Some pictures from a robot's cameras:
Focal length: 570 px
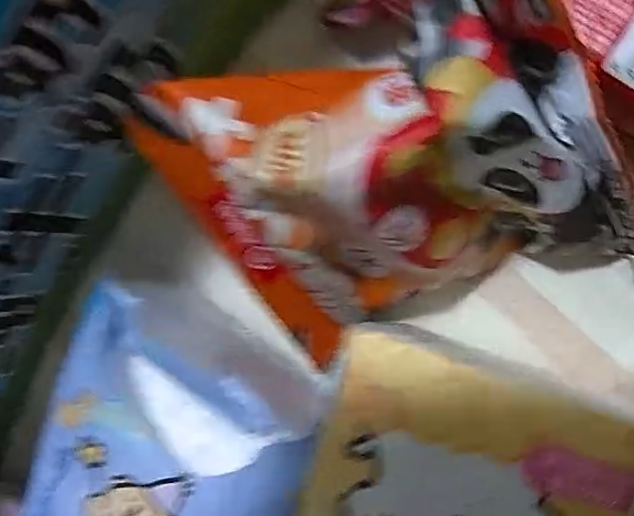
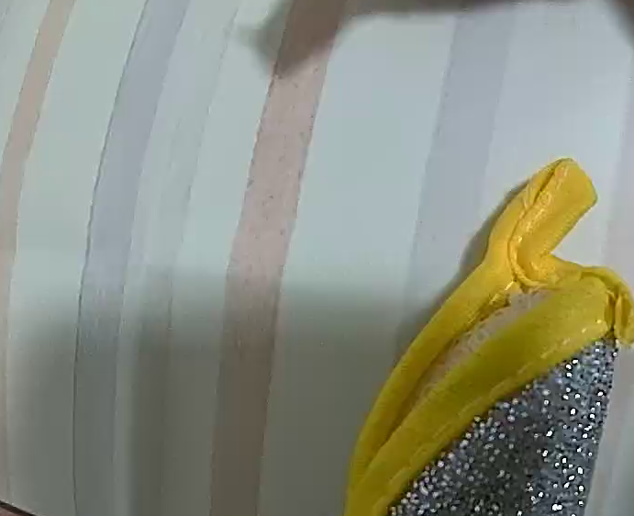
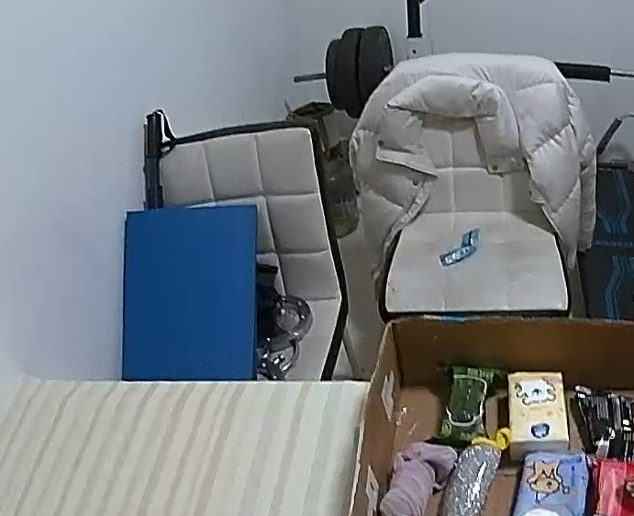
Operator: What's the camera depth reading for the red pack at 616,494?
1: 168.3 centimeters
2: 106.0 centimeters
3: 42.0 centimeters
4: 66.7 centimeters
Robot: 3
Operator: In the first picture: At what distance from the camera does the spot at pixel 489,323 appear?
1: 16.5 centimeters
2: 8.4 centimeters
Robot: 1
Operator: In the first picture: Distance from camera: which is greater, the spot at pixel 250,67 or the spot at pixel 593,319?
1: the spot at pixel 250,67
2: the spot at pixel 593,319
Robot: 1
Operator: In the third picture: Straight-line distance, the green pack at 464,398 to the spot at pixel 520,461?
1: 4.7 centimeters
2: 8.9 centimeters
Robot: 2
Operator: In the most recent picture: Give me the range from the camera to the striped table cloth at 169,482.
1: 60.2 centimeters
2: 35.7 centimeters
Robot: 1
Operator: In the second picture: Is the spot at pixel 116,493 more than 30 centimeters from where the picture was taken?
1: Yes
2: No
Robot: 2
